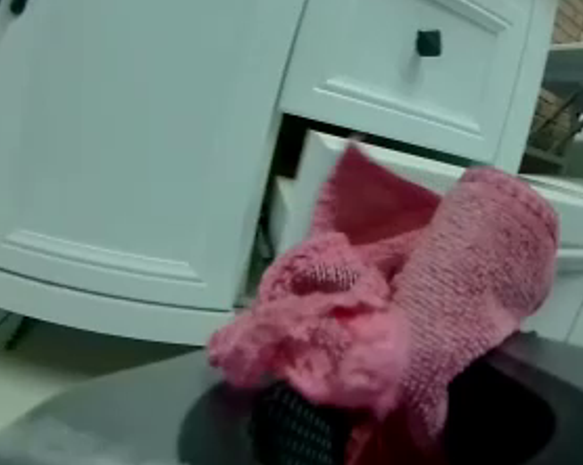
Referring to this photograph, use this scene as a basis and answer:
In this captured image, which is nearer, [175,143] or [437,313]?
[437,313]

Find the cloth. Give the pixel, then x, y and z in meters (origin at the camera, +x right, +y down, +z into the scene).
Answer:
(403, 302), at (0.024, 0.017, 0.069)

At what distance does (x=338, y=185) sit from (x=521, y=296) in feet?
0.228

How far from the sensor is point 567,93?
24.70 inches

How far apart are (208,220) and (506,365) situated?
304 mm

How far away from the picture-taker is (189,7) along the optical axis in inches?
9.92

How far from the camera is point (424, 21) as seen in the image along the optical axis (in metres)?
0.274

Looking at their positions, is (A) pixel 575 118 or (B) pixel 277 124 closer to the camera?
(B) pixel 277 124

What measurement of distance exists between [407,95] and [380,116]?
0.043 m

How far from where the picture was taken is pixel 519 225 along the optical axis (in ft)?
0.216

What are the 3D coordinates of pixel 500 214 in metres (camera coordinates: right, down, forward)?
(0.051, -0.002, 0.067)

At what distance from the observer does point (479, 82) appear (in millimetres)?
310

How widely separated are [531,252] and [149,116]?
31.8cm

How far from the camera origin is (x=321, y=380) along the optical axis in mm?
74

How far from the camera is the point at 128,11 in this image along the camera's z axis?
0.248 metres

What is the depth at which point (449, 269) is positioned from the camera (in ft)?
0.222

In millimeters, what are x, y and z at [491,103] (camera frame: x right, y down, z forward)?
(251, -158, 322)

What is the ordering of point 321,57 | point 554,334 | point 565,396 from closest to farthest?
point 565,396, point 554,334, point 321,57
